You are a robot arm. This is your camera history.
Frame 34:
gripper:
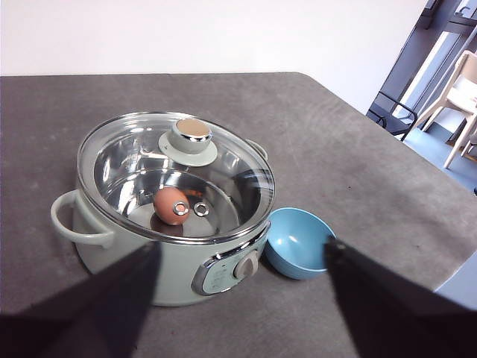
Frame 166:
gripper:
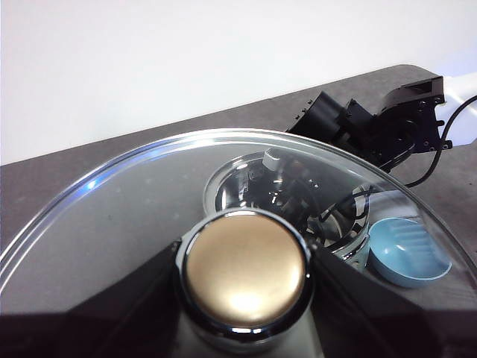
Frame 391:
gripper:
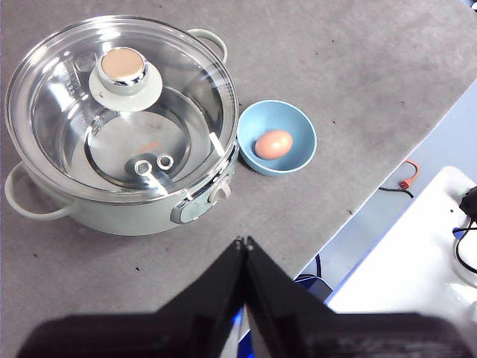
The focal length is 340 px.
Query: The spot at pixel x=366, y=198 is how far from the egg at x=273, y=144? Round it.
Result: 17 centimetres
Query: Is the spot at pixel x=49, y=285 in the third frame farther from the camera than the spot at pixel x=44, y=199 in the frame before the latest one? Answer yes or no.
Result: no
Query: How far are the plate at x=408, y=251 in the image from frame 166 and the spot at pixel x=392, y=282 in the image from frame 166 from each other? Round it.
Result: 7 centimetres
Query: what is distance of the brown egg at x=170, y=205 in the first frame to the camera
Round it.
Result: 45 centimetres
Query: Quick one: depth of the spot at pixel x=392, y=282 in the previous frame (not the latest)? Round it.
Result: 50 centimetres
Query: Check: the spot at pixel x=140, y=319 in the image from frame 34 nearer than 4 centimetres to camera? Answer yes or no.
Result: no
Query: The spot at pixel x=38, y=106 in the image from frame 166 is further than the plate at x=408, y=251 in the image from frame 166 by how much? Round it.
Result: 21 centimetres
